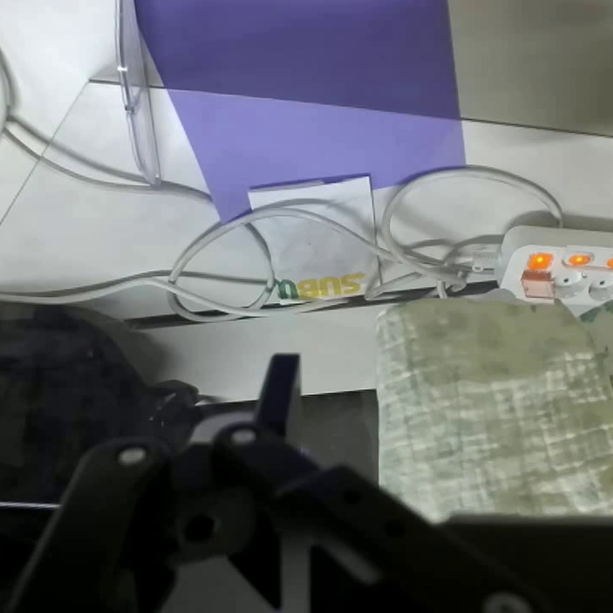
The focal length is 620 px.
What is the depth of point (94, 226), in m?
0.667
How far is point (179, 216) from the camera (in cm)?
66.1
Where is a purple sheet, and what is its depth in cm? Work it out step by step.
Position in the image: (312, 83)
Edges: (177, 110), (454, 78)
Apparent size = sqrt((454 - 177)^2 + (110 - 78)^2) = 279 px
True size ≈ 25.7 cm
Depth = focal length * true size / apparent size = 620 * 25.7 / 279 = 57.1 cm
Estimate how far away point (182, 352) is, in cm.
80.4
